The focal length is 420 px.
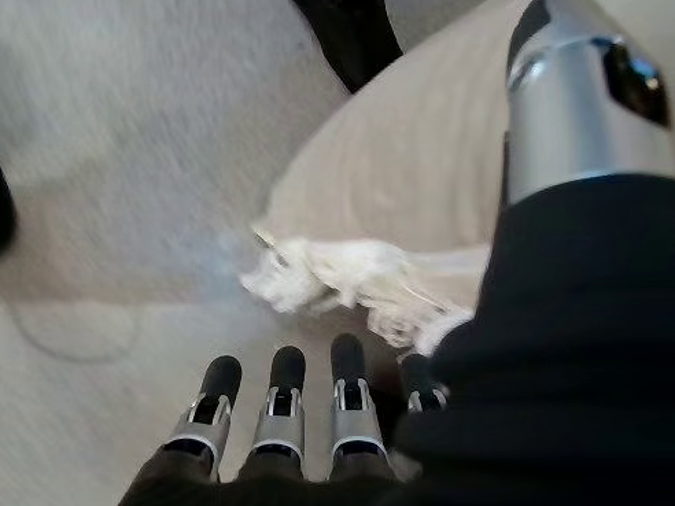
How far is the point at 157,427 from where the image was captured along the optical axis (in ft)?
1.037

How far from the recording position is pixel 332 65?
357 mm

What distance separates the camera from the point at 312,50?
0.350m

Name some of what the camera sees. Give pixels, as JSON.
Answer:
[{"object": "cushion", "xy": [430, 183]}]

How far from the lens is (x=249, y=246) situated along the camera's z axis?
0.338 metres

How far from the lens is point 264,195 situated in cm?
34.0
